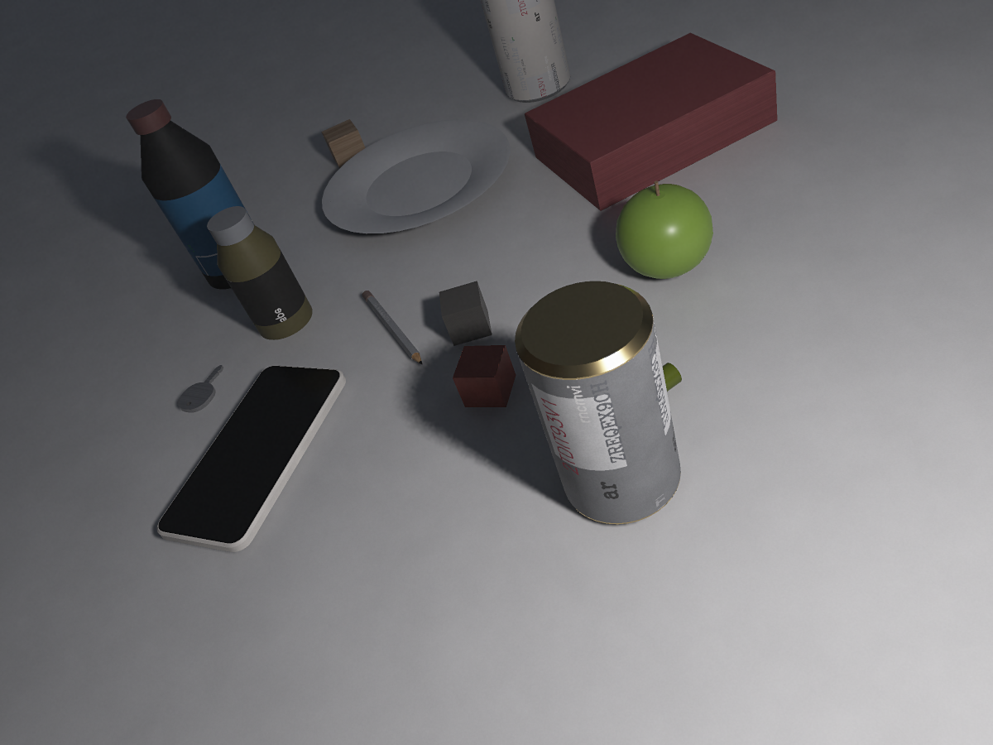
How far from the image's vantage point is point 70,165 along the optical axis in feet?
3.359

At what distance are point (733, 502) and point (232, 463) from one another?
32.2cm

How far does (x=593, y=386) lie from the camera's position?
14.84 inches

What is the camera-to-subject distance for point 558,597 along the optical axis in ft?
1.425

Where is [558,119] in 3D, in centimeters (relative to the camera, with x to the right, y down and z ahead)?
(5.1, -20.8, 69.3)

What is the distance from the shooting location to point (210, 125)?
39.27 inches

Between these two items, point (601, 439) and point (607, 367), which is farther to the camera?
point (601, 439)

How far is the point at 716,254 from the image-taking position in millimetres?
591

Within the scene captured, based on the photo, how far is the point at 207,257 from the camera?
70.7cm

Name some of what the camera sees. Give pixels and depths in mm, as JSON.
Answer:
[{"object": "block", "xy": [343, 141], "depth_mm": 813}, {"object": "pencil", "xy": [392, 327], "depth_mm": 619}]

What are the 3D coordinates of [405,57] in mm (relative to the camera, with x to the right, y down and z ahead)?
(-107, -369, 986)

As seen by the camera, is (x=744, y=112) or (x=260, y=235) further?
(x=744, y=112)

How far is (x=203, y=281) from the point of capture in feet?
2.458

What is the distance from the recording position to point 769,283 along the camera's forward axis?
0.556 metres

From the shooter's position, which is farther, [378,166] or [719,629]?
[378,166]

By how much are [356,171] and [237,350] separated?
0.229 meters

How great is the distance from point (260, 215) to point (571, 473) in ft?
1.646

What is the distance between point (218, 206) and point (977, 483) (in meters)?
0.569
